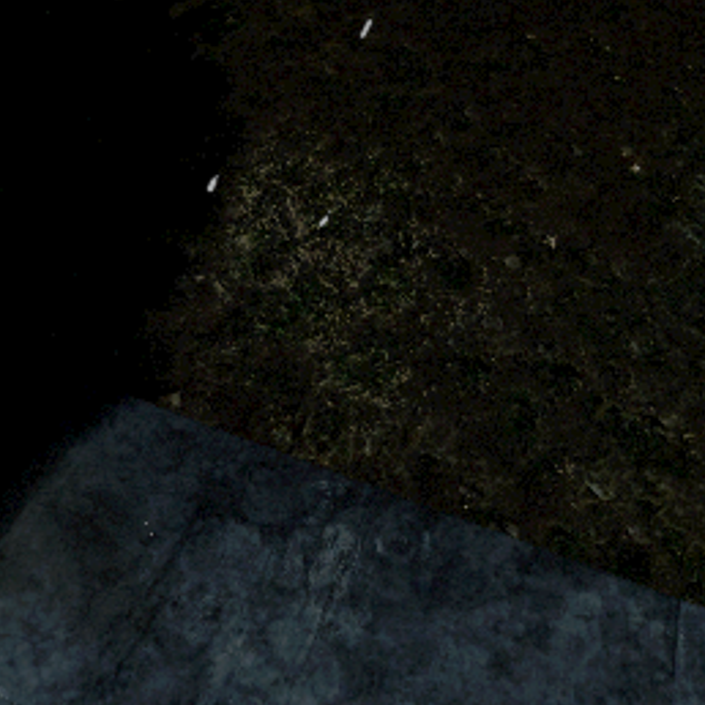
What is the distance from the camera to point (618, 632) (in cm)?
344

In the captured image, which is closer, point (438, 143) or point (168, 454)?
point (168, 454)

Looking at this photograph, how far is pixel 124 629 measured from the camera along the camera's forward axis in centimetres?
332

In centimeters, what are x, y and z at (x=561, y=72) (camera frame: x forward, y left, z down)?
(648, -163, -219)

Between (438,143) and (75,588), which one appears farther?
(438,143)

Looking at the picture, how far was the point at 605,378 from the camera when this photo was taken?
4.45 meters

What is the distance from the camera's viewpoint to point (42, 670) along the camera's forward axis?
3.21 m

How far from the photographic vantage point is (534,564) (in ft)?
11.8

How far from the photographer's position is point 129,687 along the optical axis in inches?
126

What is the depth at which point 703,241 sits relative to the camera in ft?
17.2

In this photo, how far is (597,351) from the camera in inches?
180

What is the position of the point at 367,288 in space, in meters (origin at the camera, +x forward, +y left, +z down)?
(4.75, -0.09, -0.38)

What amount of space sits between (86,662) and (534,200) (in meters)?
3.58

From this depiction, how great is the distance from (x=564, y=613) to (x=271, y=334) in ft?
6.24

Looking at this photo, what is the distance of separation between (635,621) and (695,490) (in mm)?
849

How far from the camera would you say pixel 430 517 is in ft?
12.1

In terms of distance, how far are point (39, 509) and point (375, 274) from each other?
2108mm

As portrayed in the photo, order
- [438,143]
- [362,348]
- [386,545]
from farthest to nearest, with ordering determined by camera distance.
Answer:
[438,143] > [362,348] > [386,545]

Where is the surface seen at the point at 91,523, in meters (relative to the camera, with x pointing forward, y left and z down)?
(3.58, 1.01, 0.63)

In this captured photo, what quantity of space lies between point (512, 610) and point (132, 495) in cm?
155

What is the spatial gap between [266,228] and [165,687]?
260cm

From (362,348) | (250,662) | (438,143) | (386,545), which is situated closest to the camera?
(250,662)

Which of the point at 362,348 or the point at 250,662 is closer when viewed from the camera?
the point at 250,662
